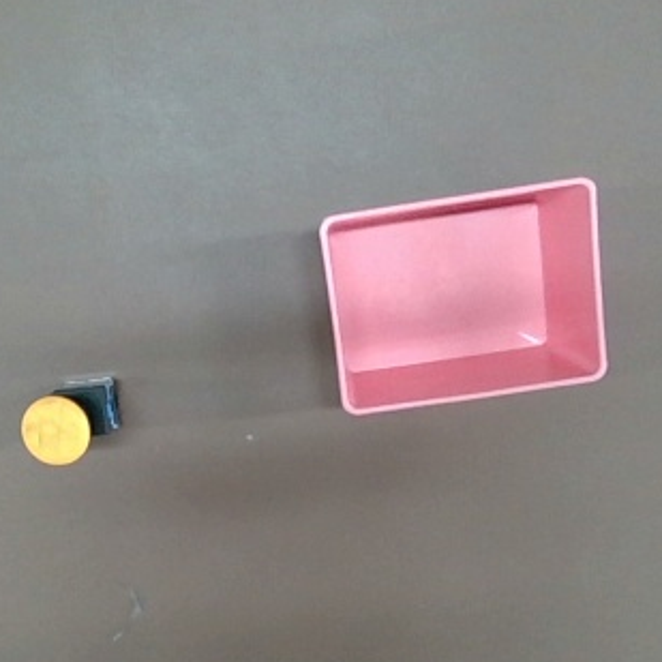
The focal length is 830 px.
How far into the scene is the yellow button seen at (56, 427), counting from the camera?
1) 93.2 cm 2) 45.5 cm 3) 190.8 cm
2) 45.5 cm
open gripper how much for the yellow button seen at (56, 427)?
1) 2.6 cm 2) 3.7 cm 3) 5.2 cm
2) 3.7 cm
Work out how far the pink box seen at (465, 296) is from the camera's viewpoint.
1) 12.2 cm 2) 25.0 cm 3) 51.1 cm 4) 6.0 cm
3) 51.1 cm
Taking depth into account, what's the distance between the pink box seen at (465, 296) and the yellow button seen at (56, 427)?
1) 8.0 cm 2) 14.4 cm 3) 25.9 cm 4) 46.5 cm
3) 25.9 cm
